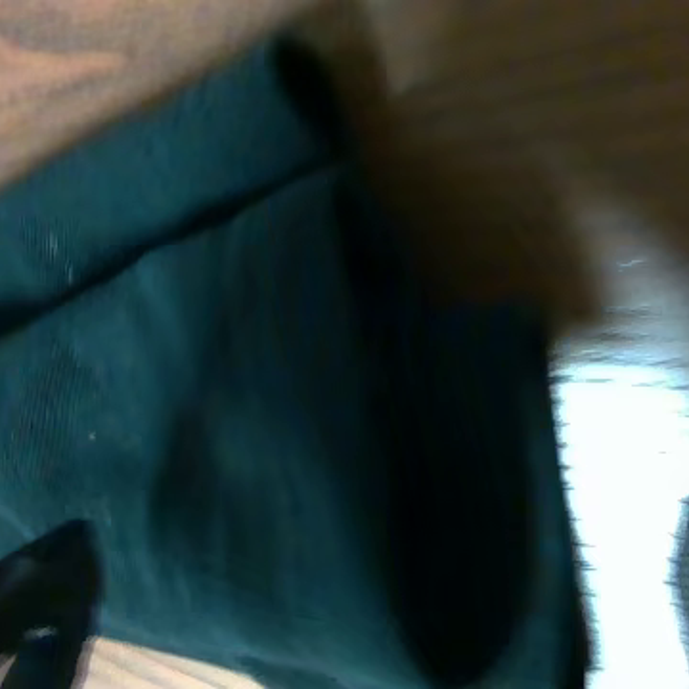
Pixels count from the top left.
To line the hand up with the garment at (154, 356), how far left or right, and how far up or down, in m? Left by 0.039 m and up by 0.025 m.
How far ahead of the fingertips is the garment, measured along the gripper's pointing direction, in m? 0.024 m.
